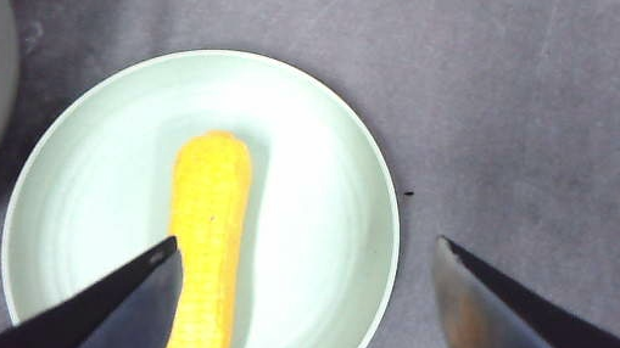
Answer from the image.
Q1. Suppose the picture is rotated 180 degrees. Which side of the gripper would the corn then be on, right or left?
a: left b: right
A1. b

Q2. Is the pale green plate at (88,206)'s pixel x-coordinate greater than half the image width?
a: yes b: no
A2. b

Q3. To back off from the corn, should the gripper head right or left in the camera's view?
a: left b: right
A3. b

